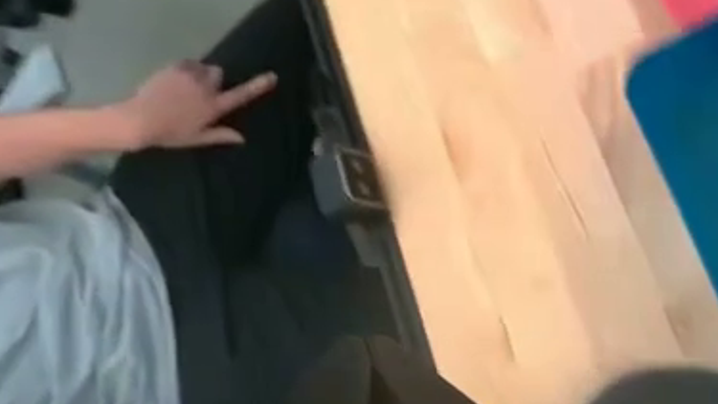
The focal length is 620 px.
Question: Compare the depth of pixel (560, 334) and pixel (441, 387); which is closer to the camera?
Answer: pixel (441, 387)

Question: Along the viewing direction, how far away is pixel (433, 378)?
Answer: around 8.6 cm

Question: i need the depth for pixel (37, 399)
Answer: around 68.1 cm

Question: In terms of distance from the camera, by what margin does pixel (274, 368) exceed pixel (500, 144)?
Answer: around 30.5 cm

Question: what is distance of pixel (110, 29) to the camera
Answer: around 208.1 cm

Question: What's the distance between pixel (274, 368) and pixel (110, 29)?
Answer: around 172.2 cm

